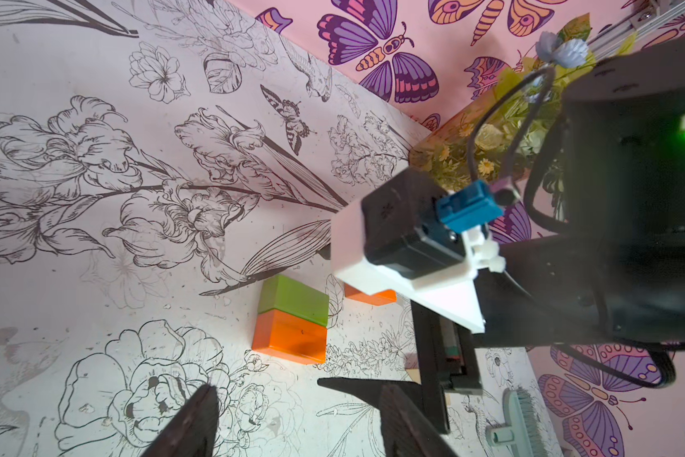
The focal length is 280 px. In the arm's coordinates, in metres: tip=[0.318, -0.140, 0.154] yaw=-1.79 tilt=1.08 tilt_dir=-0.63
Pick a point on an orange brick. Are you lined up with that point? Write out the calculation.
Orange brick: at (291, 338)
Spot straight below the gripper: (181, 399)
Offset right in the picture: about 0.073 m
Offset up in the picture: about 0.043 m
Picture right, in the arm's axes = (cos(yaw), sin(yaw)) = (cos(-1.79), sin(-1.79)) = (-0.217, -0.976)
Picture up, in the arm's axes = (-sin(yaw), cos(yaw)) = (0.976, -0.217)
Move = offset right * picture right + offset up * picture up = 0.073 * (-0.217, -0.976) + 0.043 * (0.976, -0.217) = (0.026, -0.081) m
Target = tip + move = (0.318, -0.140) + (0.026, -0.081) = (0.344, -0.221) m
Length of the move = sqrt(0.026^2 + (-0.081)^2) = 0.085 m
Lined up (within 0.02 m)? 0.085 >= 0.02, so no
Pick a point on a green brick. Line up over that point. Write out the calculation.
Green brick: at (286, 295)
Spot straight below the gripper: (181, 399)
Offset right in the picture: about 0.067 m
Offset up in the picture: about 0.076 m
Picture right, in the arm's axes = (cos(yaw), sin(yaw)) = (cos(-1.79), sin(-1.79)) = (-0.217, -0.976)
Picture up, in the arm's axes = (-sin(yaw), cos(yaw)) = (0.976, -0.217)
Move = offset right * picture right + offset up * picture up = 0.067 * (-0.217, -0.976) + 0.076 * (0.976, -0.217) = (0.060, -0.082) m
Target = tip + move = (0.318, -0.140) + (0.060, -0.082) = (0.378, -0.222) m
Length of the move = sqrt(0.060^2 + (-0.082)^2) = 0.102 m
Lined up to begin with (within 0.02 m)? 0.102 >= 0.02, so no
